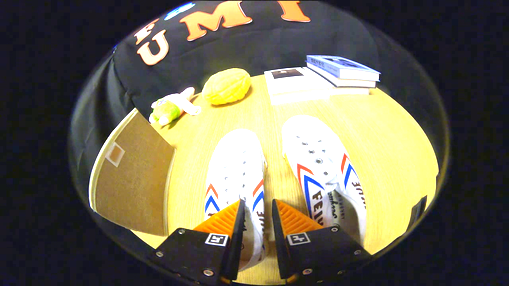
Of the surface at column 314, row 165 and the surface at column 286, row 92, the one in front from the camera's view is the surface at column 314, row 165.
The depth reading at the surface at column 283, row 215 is 11 centimetres.
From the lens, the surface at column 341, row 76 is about 23 centimetres away.
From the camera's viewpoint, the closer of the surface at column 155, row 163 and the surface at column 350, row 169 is the surface at column 350, row 169.
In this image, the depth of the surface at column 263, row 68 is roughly 57 centimetres.
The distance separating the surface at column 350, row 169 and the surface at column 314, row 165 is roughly 4 centimetres.
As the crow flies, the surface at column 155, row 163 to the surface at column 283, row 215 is 27 centimetres.
